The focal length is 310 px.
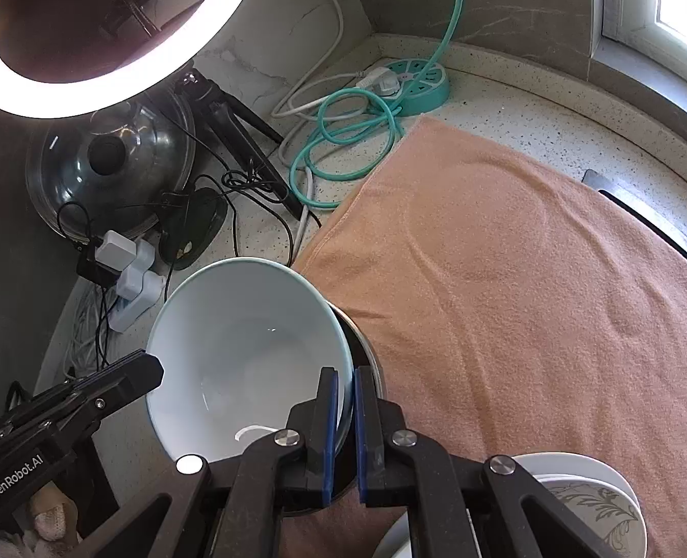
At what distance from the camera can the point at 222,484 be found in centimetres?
6.1

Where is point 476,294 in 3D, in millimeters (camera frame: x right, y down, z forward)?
(99, 10, 221)

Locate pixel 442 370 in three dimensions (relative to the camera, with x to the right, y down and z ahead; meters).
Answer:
(0.070, 0.064, 0.208)

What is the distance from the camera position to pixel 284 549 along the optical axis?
19.0 cm

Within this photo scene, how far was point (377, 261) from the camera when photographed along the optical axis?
0.847 ft

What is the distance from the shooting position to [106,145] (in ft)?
1.089

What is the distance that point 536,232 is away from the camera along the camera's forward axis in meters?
0.220

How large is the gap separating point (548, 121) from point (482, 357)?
31.1 cm

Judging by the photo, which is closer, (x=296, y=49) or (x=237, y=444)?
(x=237, y=444)

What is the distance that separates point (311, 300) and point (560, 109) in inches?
16.07

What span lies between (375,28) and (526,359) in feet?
1.781

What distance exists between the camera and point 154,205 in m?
0.434

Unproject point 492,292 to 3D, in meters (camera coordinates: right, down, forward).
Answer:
(0.111, 0.009, 0.216)

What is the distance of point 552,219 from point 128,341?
0.569 m

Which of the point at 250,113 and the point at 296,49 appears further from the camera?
the point at 296,49

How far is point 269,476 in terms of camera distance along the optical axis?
61mm

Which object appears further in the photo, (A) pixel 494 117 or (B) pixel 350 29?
(B) pixel 350 29

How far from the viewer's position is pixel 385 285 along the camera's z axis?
248mm

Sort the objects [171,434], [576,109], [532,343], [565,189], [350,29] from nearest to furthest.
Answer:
[171,434]
[532,343]
[565,189]
[576,109]
[350,29]

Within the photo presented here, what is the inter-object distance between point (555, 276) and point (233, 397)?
0.773ft

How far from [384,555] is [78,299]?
0.691 meters

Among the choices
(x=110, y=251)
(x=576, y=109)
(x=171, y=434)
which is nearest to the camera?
(x=171, y=434)

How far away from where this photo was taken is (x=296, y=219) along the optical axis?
14.25 inches
